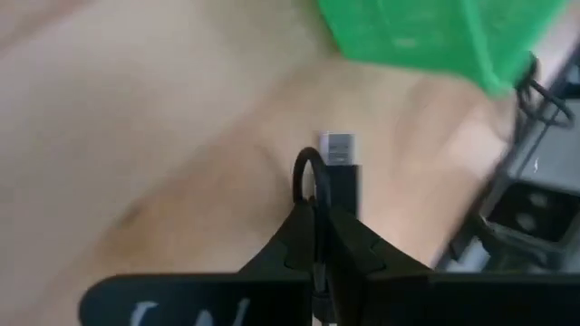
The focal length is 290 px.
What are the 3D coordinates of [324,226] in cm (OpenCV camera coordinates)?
(1.0, 1.8, 8.9)

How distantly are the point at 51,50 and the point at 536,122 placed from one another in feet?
1.080

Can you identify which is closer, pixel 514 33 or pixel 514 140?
pixel 514 33

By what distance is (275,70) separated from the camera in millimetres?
108

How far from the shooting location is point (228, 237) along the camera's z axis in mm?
108

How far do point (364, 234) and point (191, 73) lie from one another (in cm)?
7.0

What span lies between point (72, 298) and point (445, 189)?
19.6cm

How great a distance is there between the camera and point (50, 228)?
7.8 cm

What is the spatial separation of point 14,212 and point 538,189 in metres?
0.238

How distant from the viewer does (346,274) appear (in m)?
0.070

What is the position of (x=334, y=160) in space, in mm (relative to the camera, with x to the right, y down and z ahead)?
(18, -2, 124)

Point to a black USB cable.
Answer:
(337, 177)

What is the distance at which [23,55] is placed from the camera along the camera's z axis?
7.0 centimetres

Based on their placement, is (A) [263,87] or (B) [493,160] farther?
(B) [493,160]

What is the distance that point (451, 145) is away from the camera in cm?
18.5

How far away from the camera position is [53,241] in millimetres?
79

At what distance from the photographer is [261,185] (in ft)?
0.367

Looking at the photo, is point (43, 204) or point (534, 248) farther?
point (534, 248)
